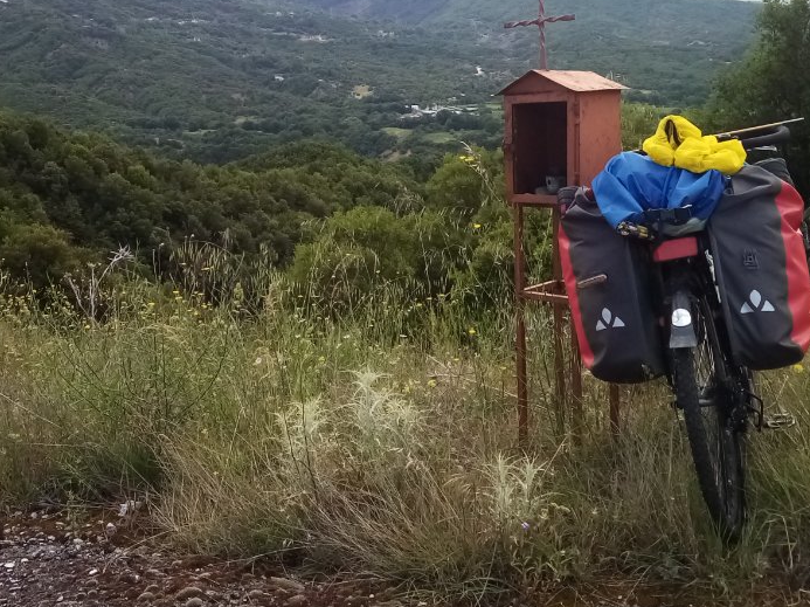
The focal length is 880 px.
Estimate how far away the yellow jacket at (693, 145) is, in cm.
245.5
